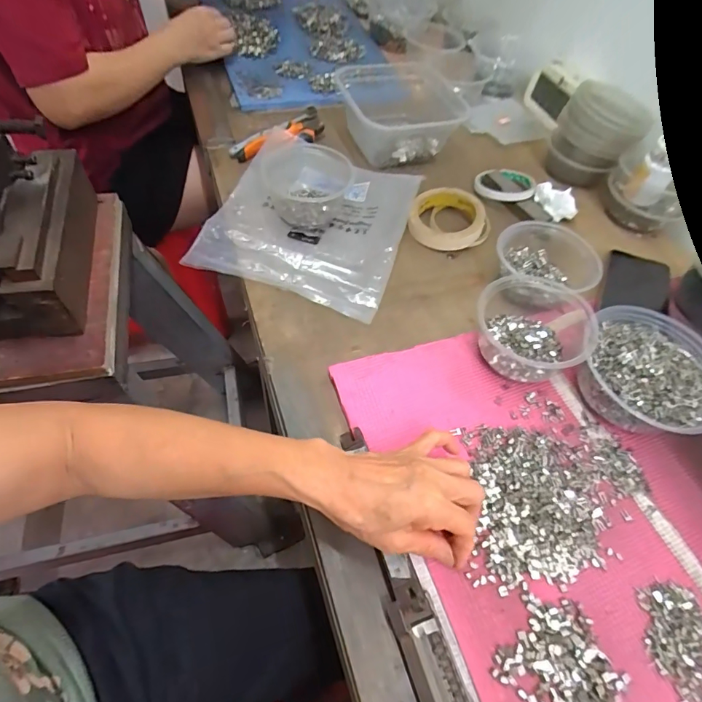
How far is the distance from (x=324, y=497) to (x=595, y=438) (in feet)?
0.915

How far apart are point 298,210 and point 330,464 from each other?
35.2 centimetres

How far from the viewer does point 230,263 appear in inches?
20.36

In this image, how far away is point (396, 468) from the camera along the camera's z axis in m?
0.326

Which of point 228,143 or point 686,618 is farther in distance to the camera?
point 228,143

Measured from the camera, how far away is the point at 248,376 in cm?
118.8

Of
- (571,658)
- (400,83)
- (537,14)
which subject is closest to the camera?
(571,658)

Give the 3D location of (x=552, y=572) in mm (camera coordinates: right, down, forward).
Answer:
(162, 178, 350)

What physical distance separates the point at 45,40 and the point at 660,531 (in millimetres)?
874

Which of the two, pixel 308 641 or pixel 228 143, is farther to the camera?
pixel 228 143

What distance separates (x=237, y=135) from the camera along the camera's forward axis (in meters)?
0.657

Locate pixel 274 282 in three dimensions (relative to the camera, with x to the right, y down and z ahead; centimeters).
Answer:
(-8.8, -7.8, 50.0)

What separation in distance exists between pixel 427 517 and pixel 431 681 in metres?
0.113

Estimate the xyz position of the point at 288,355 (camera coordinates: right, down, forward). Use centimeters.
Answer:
(-6.7, 0.4, 45.9)

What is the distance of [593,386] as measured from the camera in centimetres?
41.6

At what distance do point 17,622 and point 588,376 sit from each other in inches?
22.07

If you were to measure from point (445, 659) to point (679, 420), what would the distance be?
0.284m

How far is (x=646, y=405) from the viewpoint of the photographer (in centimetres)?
38.7

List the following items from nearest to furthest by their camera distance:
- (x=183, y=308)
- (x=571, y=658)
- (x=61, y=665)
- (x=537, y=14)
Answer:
(x=571, y=658)
(x=61, y=665)
(x=183, y=308)
(x=537, y=14)

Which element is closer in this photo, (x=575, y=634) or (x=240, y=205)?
(x=575, y=634)

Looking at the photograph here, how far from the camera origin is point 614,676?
313mm

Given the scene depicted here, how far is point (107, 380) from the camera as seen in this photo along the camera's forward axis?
0.493m

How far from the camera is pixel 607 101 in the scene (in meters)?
0.617
